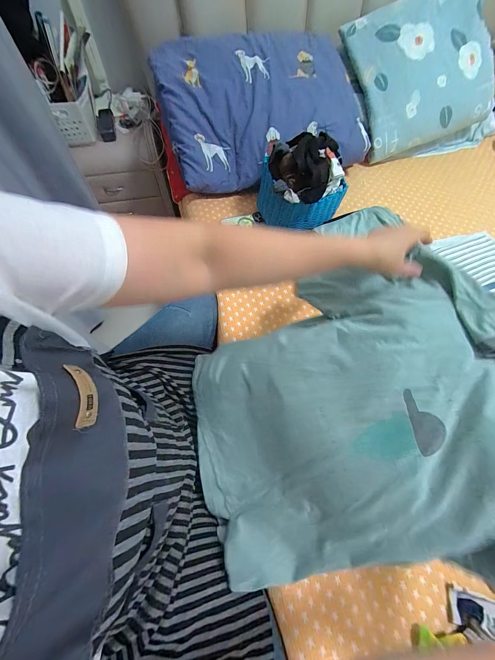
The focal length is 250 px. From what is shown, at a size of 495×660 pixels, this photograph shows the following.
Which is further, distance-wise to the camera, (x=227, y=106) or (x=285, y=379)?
(x=227, y=106)

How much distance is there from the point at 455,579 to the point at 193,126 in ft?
4.287

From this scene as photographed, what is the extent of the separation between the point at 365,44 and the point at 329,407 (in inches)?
49.83

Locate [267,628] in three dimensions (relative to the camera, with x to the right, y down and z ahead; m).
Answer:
(0.035, 0.504, 0.451)

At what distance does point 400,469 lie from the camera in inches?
14.19

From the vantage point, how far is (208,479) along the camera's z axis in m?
0.527

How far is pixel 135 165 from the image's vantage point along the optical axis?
1.097 metres

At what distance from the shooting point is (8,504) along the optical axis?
0.172 m

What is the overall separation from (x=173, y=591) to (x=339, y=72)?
1.493 meters

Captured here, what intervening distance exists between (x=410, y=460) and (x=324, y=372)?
0.536 feet

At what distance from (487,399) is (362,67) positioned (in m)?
1.166

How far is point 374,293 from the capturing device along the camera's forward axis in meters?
0.439

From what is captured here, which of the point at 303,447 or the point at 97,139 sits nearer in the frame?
the point at 303,447

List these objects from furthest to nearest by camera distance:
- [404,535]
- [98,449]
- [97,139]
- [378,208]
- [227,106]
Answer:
[97,139] → [227,106] → [378,208] → [404,535] → [98,449]

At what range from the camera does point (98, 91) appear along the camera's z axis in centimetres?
111.2

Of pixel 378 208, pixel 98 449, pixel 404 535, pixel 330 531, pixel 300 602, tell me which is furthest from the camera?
pixel 378 208

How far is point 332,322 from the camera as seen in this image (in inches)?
18.34

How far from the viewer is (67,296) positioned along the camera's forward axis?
8.42 inches

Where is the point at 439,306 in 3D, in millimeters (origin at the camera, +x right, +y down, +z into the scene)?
(296, -37, 386)

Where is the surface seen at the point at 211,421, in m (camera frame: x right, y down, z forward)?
(-0.075, 0.190, 0.542)

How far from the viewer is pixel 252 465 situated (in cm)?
49.9

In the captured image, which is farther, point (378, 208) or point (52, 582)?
point (378, 208)

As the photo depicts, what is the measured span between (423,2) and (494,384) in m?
1.324
